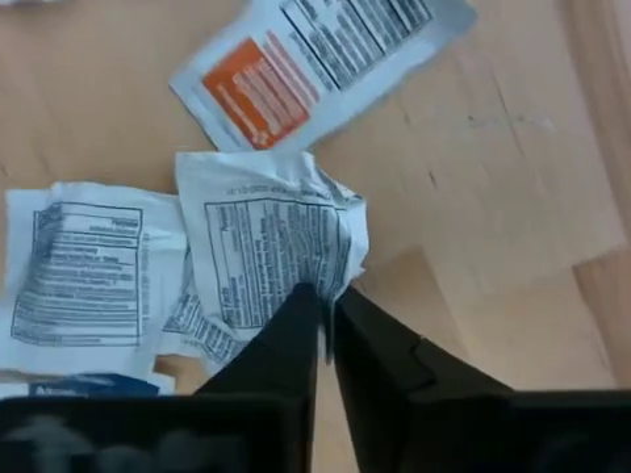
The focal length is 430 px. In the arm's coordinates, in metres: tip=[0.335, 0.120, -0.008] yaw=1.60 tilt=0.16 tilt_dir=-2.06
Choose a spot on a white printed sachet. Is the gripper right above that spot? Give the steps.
White printed sachet: pixel (97, 235)
Going straight down, the gripper lands at: (332, 305)
Gap right in the picture: about -0.058 m
Gap up in the picture: about 0.019 m
Picture right, in the arm's axes = (cos(yaw), sin(yaw)) = (cos(1.60), sin(1.60)) = (-0.029, 1.000)
Picture up, in the arm's axes = (-sin(yaw), cos(yaw)) = (-1.000, -0.029)
Move = gap right * picture right + gap up * picture up = -0.058 * (-0.029, 1.000) + 0.019 * (-1.000, -0.029) = (-0.017, -0.059) m
Target = tip + move = (0.335, 0.120) + (-0.017, -0.059) = (0.318, 0.061) m
Distance to move = sqrt((-0.017)^2 + (-0.059)^2) = 0.061 m
Lined up (within 0.02 m)? 0.061 >= 0.02, so no
